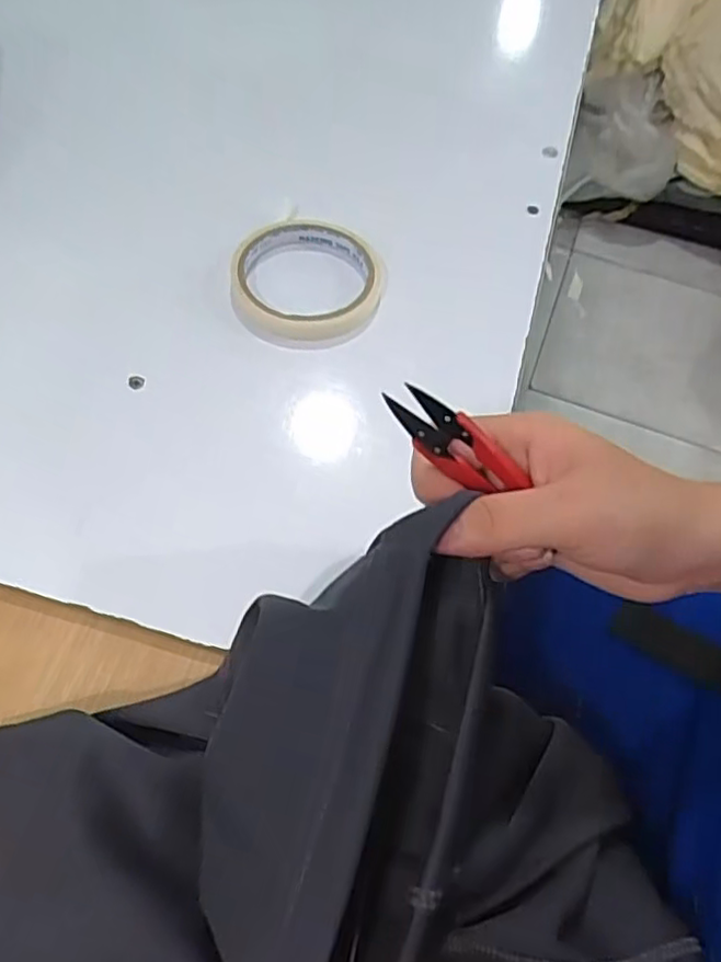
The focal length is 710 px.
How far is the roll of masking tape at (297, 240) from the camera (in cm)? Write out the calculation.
Opposite edges: (230, 283), (384, 283)
True size ≈ 9.6 cm
Apparent size = 384 − 230 = 154 px
Distance from the camera = focal length × true size / apparent size = 710 × 9.6 / 154 = 44.3 cm
